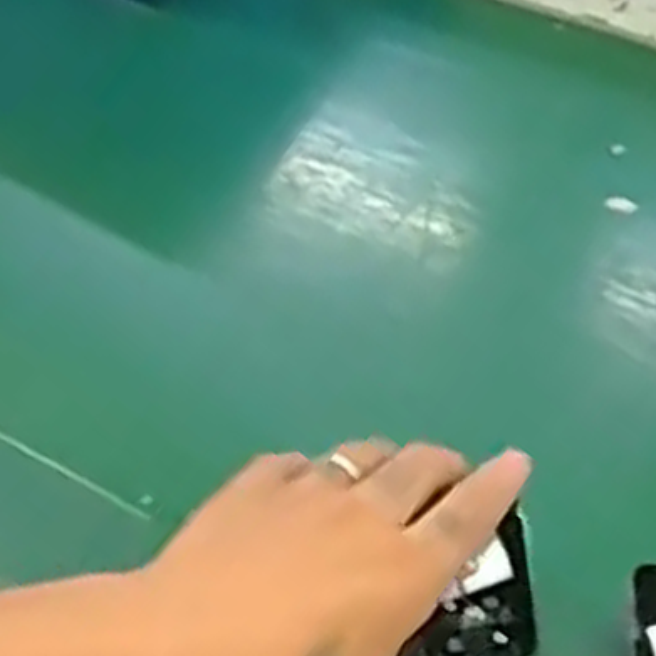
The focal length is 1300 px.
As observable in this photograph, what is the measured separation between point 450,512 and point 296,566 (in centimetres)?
6.7

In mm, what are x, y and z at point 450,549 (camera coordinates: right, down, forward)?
(39, 71, 409)

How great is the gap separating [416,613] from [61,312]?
0.530 meters

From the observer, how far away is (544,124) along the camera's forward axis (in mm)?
755

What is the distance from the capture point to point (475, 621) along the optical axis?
45.5 centimetres

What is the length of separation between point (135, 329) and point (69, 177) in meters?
0.111

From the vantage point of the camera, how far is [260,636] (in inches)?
14.24

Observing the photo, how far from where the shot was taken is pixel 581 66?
0.747m

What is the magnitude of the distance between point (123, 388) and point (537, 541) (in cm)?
29.7

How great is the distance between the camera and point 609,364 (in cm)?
72.7

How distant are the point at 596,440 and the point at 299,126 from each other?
274mm

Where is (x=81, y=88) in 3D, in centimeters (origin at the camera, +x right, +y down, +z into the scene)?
(-16.2, -15.8, 88.7)

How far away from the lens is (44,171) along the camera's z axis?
0.888 metres

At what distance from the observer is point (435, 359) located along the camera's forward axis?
2.491 ft

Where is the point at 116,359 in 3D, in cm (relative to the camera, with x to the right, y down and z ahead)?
(-13.8, 2.2, 86.5)

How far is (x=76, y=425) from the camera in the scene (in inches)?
34.37

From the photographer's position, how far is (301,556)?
384mm
